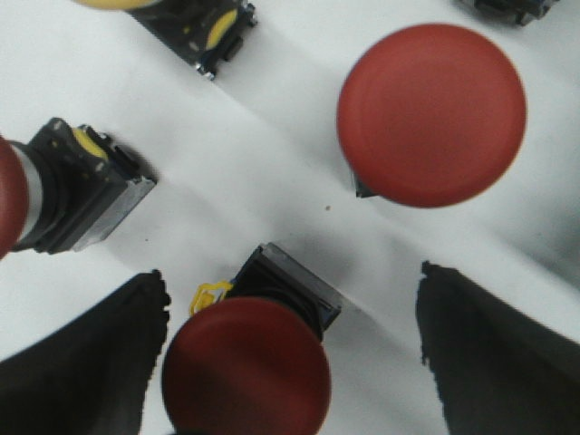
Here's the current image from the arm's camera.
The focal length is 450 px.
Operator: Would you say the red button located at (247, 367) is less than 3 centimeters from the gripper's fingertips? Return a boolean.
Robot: true
